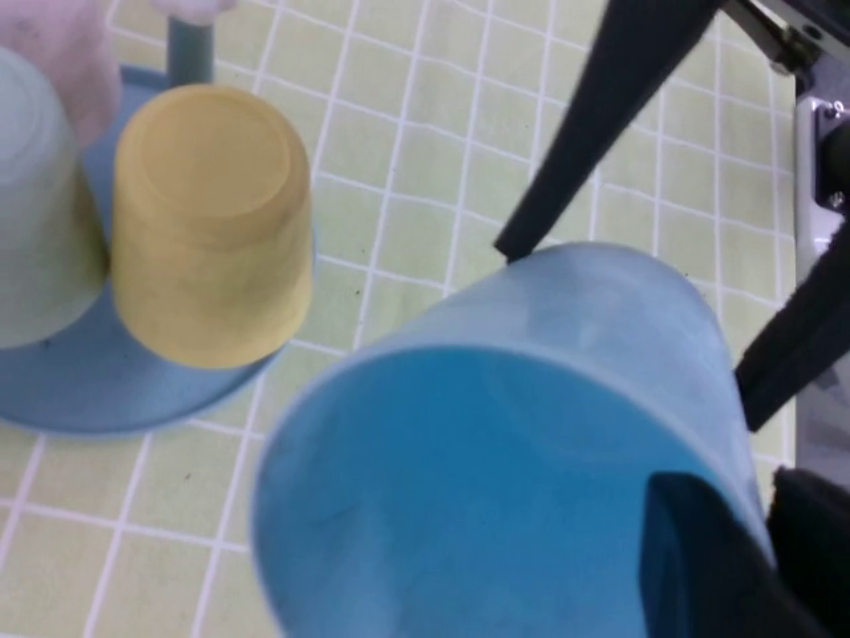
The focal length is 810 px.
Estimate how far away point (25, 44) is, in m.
0.30
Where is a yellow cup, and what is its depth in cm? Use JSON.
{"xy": [214, 226], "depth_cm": 25.4}
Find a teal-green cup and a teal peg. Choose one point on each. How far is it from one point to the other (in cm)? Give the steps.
Teal-green cup: pixel (40, 200), depth: about 25.8 cm
Teal peg: pixel (190, 45), depth: about 31.9 cm
Difference across the image: about 7.6 cm
Depth difference = 31.9 - 25.8 = 6.1 cm
Total distance = sqrt(difference across the image^2 + depth difference^2) = sqrt(7.6^2 + 6.1^2) = 9.7 cm
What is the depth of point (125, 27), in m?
0.46
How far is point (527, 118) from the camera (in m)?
0.51
